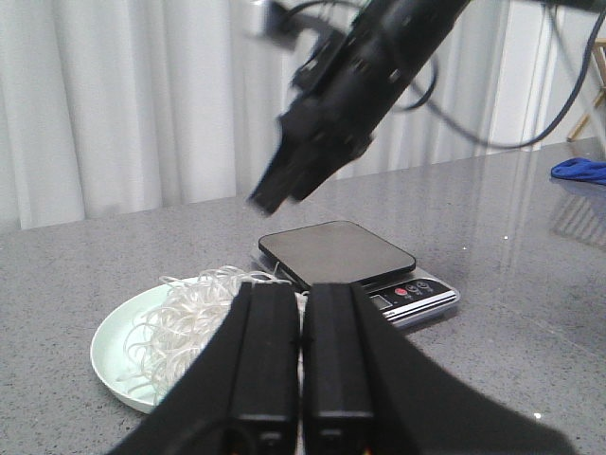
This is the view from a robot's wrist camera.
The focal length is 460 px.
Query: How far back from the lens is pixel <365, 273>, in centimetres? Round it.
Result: Approximately 47 cm.
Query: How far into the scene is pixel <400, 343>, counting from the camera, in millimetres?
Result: About 85 mm from the camera.
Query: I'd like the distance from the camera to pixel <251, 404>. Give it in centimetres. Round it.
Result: I'd say 7 cm.
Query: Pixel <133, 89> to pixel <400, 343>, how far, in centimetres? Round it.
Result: I'd say 67 cm.
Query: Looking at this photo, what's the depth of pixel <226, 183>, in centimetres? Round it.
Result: Looks like 80 cm.
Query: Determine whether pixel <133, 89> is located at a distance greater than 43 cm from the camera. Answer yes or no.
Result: Yes.
